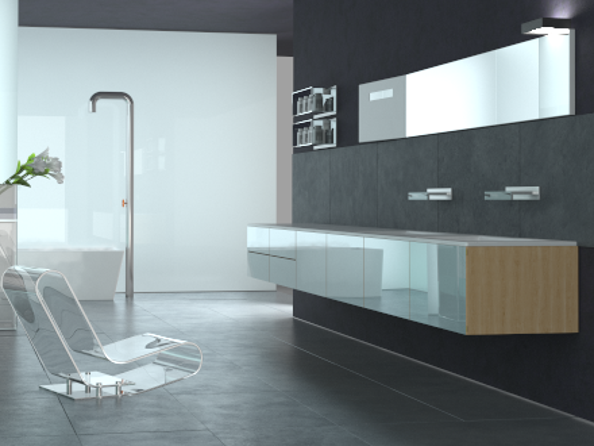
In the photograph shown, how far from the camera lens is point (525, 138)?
814 centimetres

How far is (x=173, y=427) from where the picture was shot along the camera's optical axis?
7.01 metres

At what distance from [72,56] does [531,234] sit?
10173 mm

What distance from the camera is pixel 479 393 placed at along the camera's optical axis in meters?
8.44

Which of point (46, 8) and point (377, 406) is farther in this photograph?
point (46, 8)

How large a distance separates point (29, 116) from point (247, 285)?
399cm

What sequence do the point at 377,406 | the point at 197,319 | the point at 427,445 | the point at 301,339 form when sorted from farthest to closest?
1. the point at 197,319
2. the point at 301,339
3. the point at 377,406
4. the point at 427,445

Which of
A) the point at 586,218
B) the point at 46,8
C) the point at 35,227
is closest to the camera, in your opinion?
the point at 586,218

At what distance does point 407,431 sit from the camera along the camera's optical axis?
23.1ft

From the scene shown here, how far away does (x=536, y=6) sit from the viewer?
802cm

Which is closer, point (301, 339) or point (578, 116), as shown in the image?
point (578, 116)

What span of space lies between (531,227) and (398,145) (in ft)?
8.28

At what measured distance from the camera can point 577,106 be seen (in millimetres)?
7530

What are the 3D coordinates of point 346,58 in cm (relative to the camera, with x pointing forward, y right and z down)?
(1184, 48, -162)

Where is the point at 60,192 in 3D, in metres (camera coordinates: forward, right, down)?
(16.74, -3.35, -0.43)

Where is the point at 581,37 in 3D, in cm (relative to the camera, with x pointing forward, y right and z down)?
(747, 174, -114)

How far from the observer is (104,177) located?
16.9 meters

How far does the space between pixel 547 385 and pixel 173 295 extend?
937 centimetres

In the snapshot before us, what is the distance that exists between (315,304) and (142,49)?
5.86 m

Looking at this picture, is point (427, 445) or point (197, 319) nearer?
point (427, 445)

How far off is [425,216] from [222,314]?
472cm

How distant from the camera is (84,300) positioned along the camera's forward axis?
15671 mm

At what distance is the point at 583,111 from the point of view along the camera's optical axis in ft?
24.4
